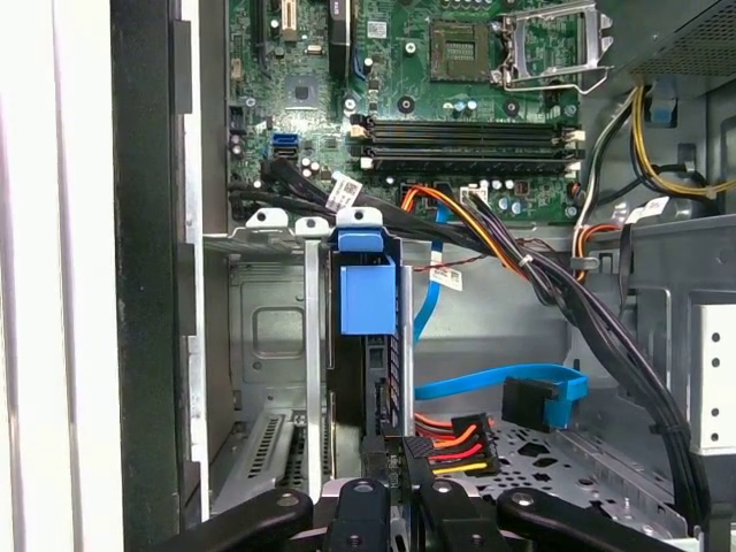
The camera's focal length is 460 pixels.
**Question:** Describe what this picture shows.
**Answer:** A black robotic gripper reaches into an open computer case containing a green circuit board, bundled cables and a metal bay with a blue plastic piece.

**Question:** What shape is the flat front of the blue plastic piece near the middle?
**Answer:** Roughly rectangular

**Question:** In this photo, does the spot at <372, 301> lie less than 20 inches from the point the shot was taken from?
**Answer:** Yes.

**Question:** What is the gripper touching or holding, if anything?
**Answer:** It seems to be at the end of a dark part in the drive bay

